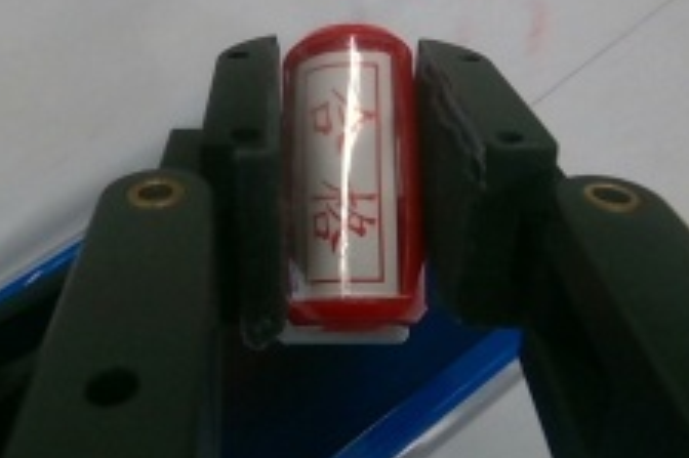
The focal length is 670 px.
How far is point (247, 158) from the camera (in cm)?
8.4
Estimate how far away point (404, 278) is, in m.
0.10
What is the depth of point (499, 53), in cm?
20.2
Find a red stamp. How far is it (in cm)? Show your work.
Location: (352, 167)
Edges: (352, 26), (352, 339)
Size in the image = 339 - 26 = 313 px
True size ≈ 5.0 cm
Depth = focal length · true size / size in the image = 670 · 5.0 / 313 = 10.7 cm
